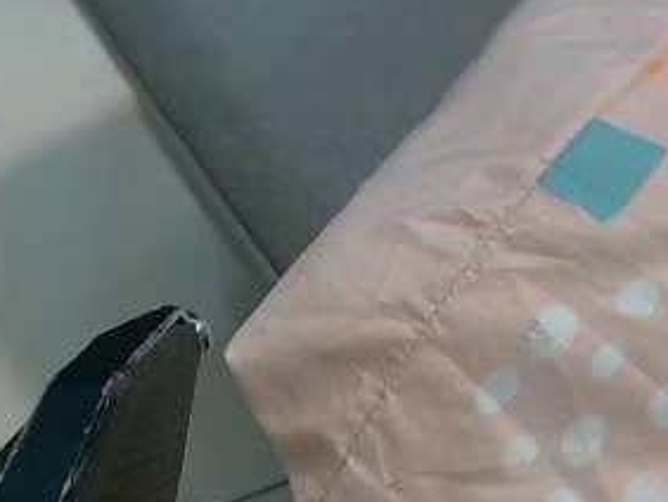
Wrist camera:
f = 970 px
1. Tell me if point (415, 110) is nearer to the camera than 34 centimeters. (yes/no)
No
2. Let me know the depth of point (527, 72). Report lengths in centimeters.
34.5
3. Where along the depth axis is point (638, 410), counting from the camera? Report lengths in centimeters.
27.1
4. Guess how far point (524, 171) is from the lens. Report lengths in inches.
11.9
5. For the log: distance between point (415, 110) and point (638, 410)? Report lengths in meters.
0.216
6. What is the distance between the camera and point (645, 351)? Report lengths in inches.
10.8
